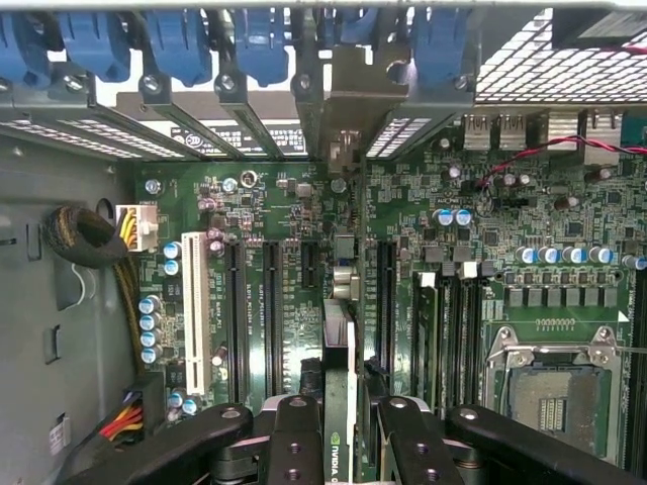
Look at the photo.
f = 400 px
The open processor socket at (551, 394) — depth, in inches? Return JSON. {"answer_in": 8.8}
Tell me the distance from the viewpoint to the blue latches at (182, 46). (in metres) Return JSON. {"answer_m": 0.091}
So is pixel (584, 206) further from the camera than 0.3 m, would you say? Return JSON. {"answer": false}
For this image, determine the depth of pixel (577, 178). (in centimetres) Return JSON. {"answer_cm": 21.4}
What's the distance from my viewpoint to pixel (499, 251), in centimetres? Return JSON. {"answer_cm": 21.8}
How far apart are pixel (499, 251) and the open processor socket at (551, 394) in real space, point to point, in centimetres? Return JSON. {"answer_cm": 8.8}
